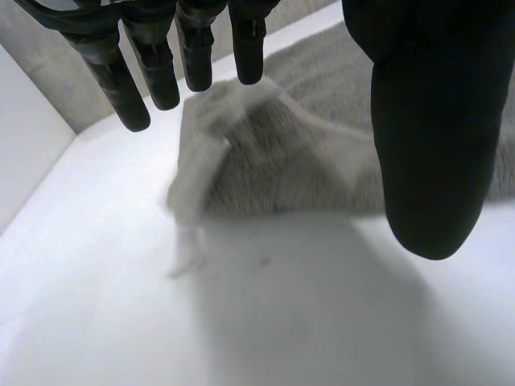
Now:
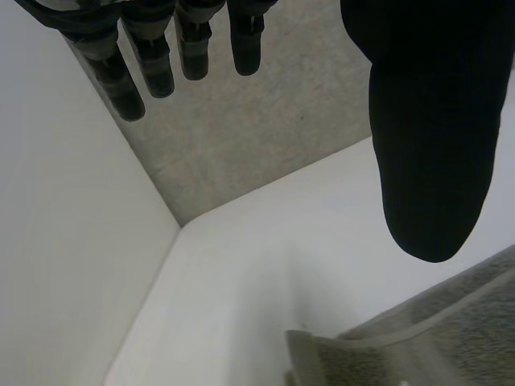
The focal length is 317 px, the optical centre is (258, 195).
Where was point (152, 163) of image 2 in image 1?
[28, 58]
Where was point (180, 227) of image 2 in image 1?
[75, 134]
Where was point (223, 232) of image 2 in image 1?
[116, 131]
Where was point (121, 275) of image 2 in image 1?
out of view
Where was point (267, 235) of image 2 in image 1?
[156, 125]
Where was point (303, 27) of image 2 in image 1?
out of view
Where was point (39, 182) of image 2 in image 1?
out of view
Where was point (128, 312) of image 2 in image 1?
[4, 210]
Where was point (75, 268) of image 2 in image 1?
out of view
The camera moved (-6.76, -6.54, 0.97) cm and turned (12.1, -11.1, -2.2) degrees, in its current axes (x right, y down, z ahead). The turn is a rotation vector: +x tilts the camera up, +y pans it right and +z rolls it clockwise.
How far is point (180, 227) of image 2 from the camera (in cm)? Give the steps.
In image 1: (75, 134)
Lens distortion: small
Corrected for the turn = (75, 134) rotated by (-12.1, 11.1, 2.2) degrees = (153, 199)
Disparity in y = 199 - 227 = -28 px
Pixels from centre = 199 - 195 = 4 px
Depth = (focal length * move down - pixels from centre * move ahead) / disparity = (317 * (-6.54) - 4 * 0.97) / (-28) = (-2073.18 - 3.88) / (-28) = -2077.06 / (-28) = 74.2 cm
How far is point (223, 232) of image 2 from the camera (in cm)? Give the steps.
In image 1: (116, 131)
Lens distortion: small
Corrected for the turn = (116, 131) rotated by (-12.1, 11.1, 2.2) degrees = (188, 197)
Disparity in x = 188 - 223 = -35 px
Pixels from centre = 188 - 258 = -70 px
Depth = (focal length * move right - pixels from centre * move ahead) / disparity = (317 * (-6.76) - (-70) * 0.97) / (-35) = (-2142.92 - (-67.9)) / (-35) = -2075.02 / (-35) = 59.3 cm
